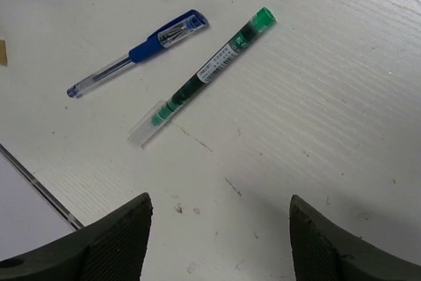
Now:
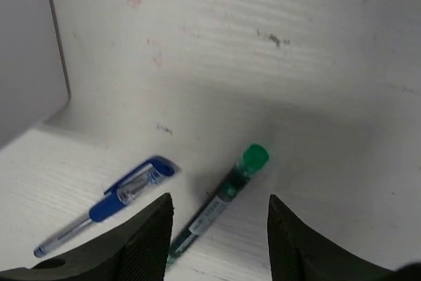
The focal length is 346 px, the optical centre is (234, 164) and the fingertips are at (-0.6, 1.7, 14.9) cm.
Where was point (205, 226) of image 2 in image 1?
[210, 73]
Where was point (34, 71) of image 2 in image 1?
out of view
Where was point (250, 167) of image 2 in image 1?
[259, 22]
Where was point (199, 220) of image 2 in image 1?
[208, 65]
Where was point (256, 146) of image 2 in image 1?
[266, 10]
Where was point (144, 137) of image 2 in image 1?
out of view
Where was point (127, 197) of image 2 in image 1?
[166, 41]
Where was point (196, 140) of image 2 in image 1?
[230, 3]
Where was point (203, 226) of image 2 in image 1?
[208, 72]
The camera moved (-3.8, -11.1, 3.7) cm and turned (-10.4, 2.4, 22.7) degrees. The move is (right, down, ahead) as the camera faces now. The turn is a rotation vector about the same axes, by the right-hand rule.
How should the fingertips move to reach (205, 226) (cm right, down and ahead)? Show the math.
Same point in image 1: (210, 73)
Lens distortion: small
Corrected for the turn = (210, 73) rotated by (10.4, -2.4, -22.7) degrees = (145, 24)
Disparity in y = 24 − 226 = -202 px
Pixels from centre = 24 − 164 = -140 px
Depth = (focal length × move down − pixels from centre × move ahead) ÷ disparity = (346 × (-11.1) − (-140) × 3.7) ÷ (-202) = (-3840.6 − (-518)) ÷ (-202) = -3322.6 ÷ (-202) = 16.4 cm
Right of the camera = (x − centre x) × depth ÷ focal length = (205 − 234) × 16.4 ÷ 346 = -1.4 cm
Down from the camera = (y − centre y) × depth ÷ focal length = (226 − 164) × 16.4 ÷ 346 = 2.9 cm
Offset = (right, down, depth) − fingertips = (-1.4, 2.9, 16.4) − (-0.6, 1.7, 14.9) = (-0.8, 1.2, 1.5) cm
Between the fingers? no
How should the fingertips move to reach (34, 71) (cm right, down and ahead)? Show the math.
Same point in image 1: out of view, so can't triangulate
Depth by eye ≈ 13.0 cm
Right of the camera = (x − centre x) × depth ÷ focal length = (34 − 234) × 13.0 ÷ 346 = -7.5 cm
Down from the camera = (y − centre y) × depth ÷ focal length = (71 − 164) × 13.0 ÷ 346 = -3.5 cm
Offset = (right, down, depth) − fingertips = (-7.5, -3.5, 13.0) − (-0.6, 1.7, 14.9) = (-6.9, -5.2, -1.9) cm
Between the fingers? no
